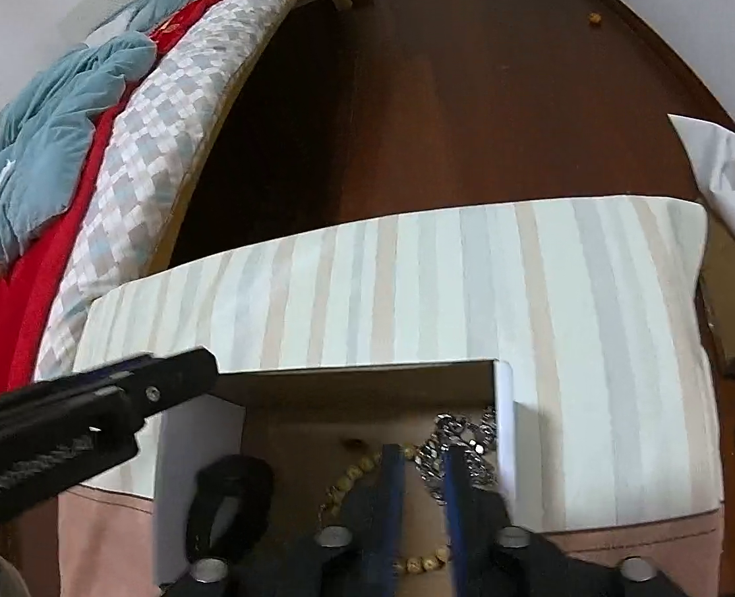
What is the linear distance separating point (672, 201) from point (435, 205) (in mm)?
642

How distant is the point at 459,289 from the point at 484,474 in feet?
0.368

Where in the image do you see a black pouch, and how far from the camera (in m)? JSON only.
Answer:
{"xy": [231, 500], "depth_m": 0.194}

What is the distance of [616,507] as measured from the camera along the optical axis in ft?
0.517

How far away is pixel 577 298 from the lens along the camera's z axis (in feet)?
0.712

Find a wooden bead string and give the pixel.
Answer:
(352, 480)

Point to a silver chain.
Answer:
[458,434]

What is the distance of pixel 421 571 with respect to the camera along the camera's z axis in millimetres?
176

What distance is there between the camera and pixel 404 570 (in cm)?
18.0

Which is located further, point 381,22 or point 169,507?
point 381,22

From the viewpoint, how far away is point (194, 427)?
21.4 cm

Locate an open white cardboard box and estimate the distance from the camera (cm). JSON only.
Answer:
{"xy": [505, 408], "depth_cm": 13.8}

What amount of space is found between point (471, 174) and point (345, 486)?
80.0 centimetres

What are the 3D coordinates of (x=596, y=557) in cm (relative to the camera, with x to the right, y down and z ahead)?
(11.3, 12.9, 15.0)

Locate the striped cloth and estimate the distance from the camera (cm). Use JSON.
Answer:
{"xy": [425, 276], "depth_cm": 26.0}

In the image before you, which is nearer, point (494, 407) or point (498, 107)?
point (494, 407)

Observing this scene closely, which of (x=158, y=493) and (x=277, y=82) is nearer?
(x=158, y=493)

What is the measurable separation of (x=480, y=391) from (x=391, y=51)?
1.438 m

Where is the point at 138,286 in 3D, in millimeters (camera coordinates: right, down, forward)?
(-243, -20, 383)

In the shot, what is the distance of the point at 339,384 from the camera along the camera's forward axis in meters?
0.190

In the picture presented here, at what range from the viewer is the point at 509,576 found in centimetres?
6.1

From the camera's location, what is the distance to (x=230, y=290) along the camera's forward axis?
31.9 centimetres
